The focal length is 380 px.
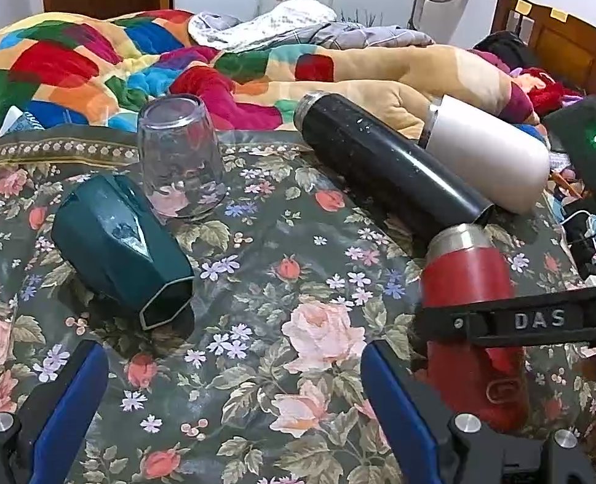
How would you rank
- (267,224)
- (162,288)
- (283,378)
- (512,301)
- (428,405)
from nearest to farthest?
1. (428,405)
2. (512,301)
3. (162,288)
4. (283,378)
5. (267,224)

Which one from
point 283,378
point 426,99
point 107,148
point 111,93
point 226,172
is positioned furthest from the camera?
point 426,99

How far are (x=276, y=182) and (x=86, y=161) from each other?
0.28m

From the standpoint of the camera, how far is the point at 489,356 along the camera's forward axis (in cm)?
17.1

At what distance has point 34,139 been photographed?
0.43 meters

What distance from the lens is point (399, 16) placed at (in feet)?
6.47

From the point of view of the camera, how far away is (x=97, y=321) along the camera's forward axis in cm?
21.8

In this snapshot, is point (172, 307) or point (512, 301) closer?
point (512, 301)

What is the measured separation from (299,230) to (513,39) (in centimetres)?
145.7

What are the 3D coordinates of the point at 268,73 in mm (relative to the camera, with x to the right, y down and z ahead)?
(-51, -344, 721)

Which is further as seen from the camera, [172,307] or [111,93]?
[111,93]

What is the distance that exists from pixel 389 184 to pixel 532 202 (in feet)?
0.55

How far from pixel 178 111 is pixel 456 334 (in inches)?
9.34

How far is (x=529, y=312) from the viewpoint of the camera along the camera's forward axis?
13.2cm

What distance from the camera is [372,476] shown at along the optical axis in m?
0.18

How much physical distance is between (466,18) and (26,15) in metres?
2.71

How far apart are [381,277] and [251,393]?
0.421ft

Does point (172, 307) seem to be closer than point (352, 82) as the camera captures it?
Yes

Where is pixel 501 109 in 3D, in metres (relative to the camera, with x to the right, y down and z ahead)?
(0.461, -0.285, 0.715)

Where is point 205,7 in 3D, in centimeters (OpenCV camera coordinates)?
(-44.8, -128.0, 172.6)

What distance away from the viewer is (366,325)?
0.25m

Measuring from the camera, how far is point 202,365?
0.21 m

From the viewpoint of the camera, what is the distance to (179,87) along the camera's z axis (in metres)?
0.64
